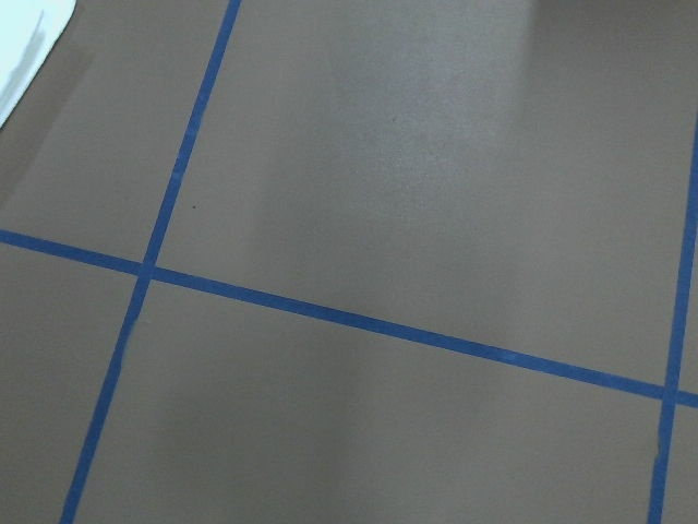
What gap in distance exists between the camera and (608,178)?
0.399m

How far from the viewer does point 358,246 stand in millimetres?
389

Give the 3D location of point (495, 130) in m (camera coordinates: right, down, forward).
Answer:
(0.117, -0.105, 0.406)

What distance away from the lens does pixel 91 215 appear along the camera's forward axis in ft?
1.288

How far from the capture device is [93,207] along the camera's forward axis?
1.292 ft

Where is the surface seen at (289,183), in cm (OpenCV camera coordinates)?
(-4.8, -6.0, 39.8)

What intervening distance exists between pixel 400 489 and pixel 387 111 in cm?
28.7

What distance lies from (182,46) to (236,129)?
0.088 meters

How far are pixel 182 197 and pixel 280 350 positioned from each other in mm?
143

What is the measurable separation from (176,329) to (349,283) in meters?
0.134

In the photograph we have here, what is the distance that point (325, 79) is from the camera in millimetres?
414

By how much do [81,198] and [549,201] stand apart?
14.45 inches

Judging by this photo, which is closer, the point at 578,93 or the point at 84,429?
the point at 84,429

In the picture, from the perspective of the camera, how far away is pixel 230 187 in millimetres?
397

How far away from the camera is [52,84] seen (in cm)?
41.3

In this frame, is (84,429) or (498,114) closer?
(84,429)

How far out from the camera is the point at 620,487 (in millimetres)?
357

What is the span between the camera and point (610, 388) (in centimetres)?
37.0

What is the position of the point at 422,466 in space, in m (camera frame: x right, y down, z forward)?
(0.052, 0.147, 0.360)

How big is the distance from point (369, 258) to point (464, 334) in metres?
0.091

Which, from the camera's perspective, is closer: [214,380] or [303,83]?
[214,380]
